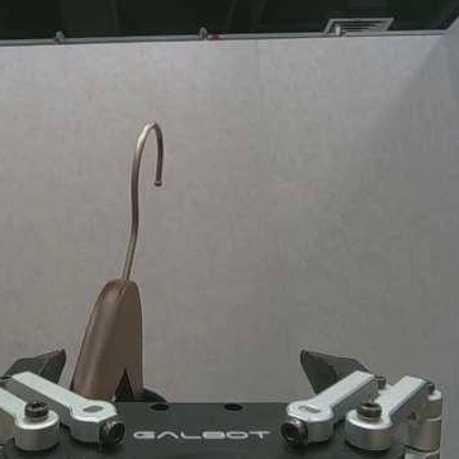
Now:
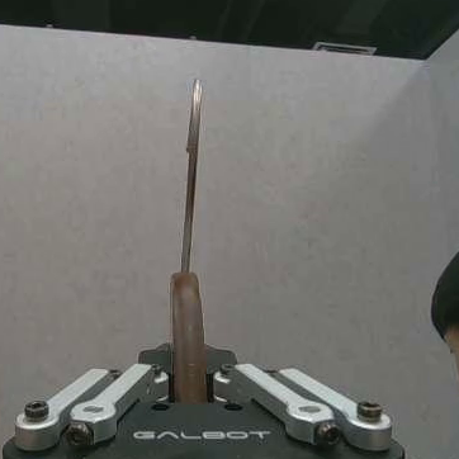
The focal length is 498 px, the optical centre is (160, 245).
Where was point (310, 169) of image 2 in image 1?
[328, 160]
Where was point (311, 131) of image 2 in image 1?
[326, 121]
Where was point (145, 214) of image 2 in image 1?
[165, 221]
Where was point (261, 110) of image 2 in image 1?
[274, 105]
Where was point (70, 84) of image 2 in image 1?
[81, 98]
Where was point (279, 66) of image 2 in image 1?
[289, 58]
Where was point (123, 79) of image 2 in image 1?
[133, 87]
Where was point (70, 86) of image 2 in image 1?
[81, 101]
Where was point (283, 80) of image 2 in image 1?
[294, 72]
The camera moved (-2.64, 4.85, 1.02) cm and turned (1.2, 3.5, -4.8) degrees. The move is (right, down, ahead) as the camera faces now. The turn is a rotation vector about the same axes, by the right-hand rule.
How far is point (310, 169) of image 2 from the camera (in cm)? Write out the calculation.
In image 1: (328, 160)
Lens distortion: small
With the camera's turn undone = (328, 160) rotated by (-1.2, -3.5, 4.8) degrees = (300, 185)
Disparity in y = 185 - 169 = 16 px
Pixels from centre = 185 - 245 = -60 px
Depth = (focal length * move down - pixels from centre * move ahead) / disparity = (498 * 4.85 - (-60) * 1.02) / 16 = (2415.3 - (-61.2)) / 16 = 2476.5 / 16 = 154.8 cm
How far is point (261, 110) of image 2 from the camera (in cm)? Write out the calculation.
In image 1: (274, 105)
Lens distortion: small
With the camera's turn undone = (274, 105) rotated by (-1.2, -3.5, 4.8) degrees = (253, 126)
Disparity in y = 126 - 110 = 16 px
Pixels from centre = 126 - 245 = -119 px
Depth = (focal length * move down - pixels from centre * move ahead) / disparity = (498 * 4.85 - (-119) * 1.02) / 16 = (2415.3 - (-121.38)) / 16 = 2536.68 / 16 = 158.5 cm
